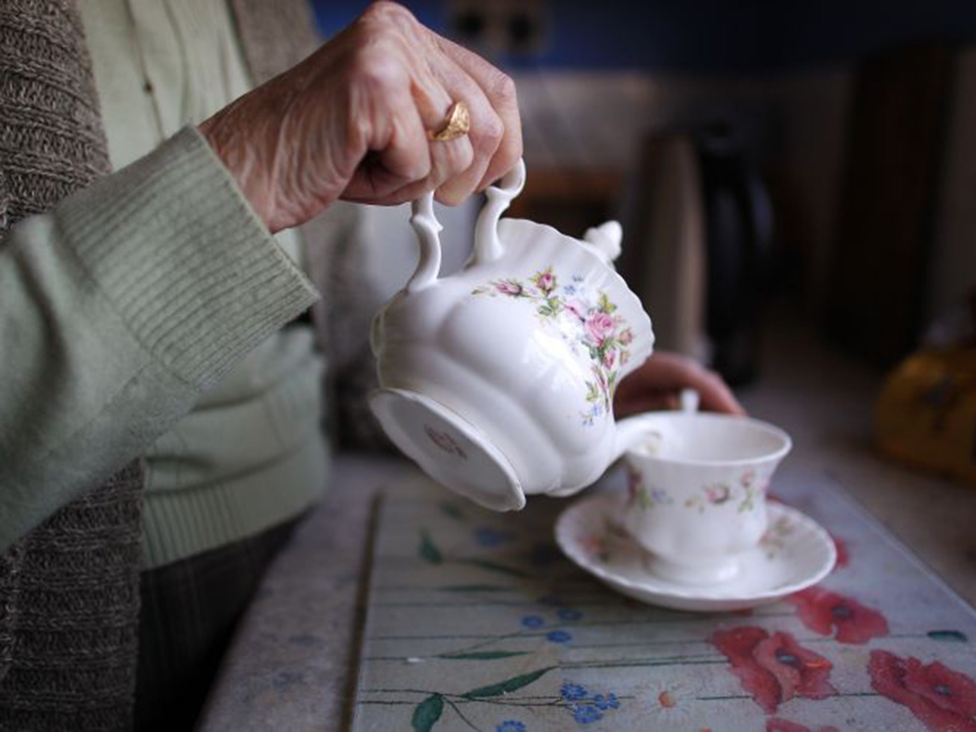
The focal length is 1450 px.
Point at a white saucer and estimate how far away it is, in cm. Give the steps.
Pixel: (755, 579)
Edge pixels: (559, 545), (830, 569)
Size in the image = √((830 - 559)² + (569 - 545)²) = 272 px
Physical size ≈ 14.6 cm
Depth = focal length × physical size / size in the image = 1450 × 14.6 / 272 = 77.8 cm
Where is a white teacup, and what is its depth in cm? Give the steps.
Pixel: (700, 492)
Edge pixels: (671, 578), (725, 416)
Size in the image = √((725 - 671)² + (578 - 416)²) = 171 px
Physical size ≈ 8.8 cm
Depth = focal length × physical size / size in the image = 1450 × 8.8 / 171 = 74.6 cm
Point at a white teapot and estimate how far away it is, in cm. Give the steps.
Pixel: (511, 358)
Edge pixels: (487, 504), (522, 165)
Size in the image = √((522 - 487)² + (504 - 165)²) = 341 px
Physical size ≈ 14.8 cm
Depth = focal length × physical size / size in the image = 1450 × 14.8 / 341 = 62.9 cm
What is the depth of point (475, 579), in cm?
78.4
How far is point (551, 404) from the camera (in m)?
0.61
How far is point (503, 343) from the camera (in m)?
0.61
